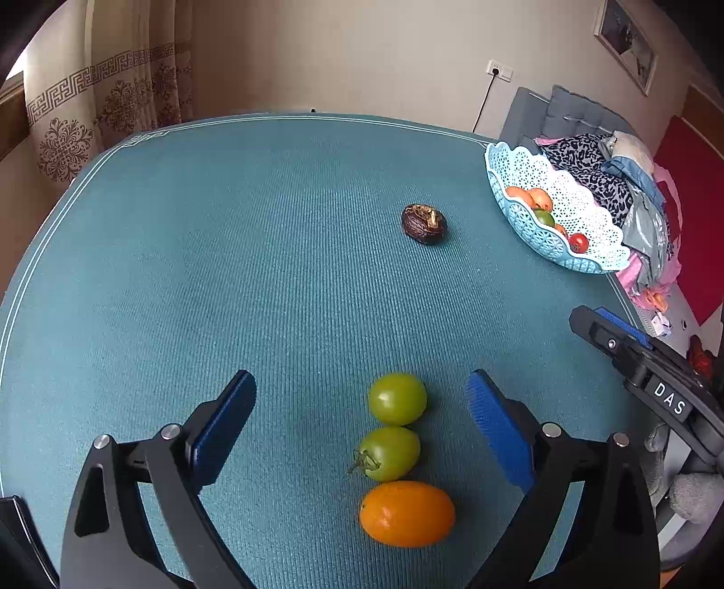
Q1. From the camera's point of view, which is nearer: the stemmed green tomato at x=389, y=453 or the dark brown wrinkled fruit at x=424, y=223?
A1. stemmed green tomato

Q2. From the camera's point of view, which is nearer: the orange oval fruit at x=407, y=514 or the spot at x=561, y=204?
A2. orange oval fruit at x=407, y=514

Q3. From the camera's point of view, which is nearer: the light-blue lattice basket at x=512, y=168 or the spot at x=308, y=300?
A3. spot at x=308, y=300

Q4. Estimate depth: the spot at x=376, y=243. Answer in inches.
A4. 8.7

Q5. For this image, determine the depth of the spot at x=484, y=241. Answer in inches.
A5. 9.9

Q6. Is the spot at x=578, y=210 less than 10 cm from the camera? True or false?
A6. false

